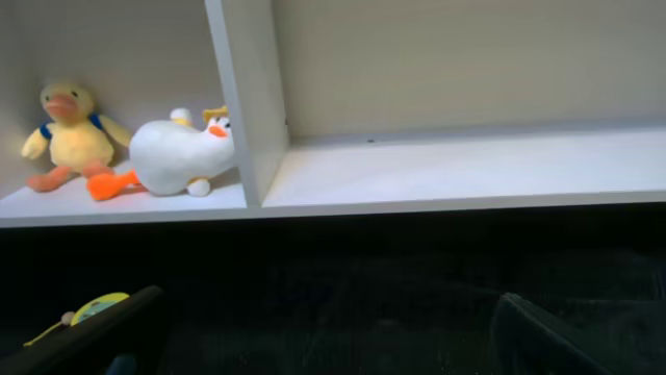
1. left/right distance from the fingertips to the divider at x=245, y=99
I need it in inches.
3.1 in to the left, approximately.
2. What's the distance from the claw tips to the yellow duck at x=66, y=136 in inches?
About 17.6 in.
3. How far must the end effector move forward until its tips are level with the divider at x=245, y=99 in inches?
Close to 8.8 in.
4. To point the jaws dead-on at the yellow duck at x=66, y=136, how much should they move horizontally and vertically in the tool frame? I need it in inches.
The gripper should go 12.7 in to the left and 2.4 in down.
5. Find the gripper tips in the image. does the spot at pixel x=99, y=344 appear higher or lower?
The spot at pixel x=99, y=344 is lower in the image.
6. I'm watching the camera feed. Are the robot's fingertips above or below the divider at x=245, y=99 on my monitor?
In the picture, the robot's fingertips are below the divider at x=245, y=99.
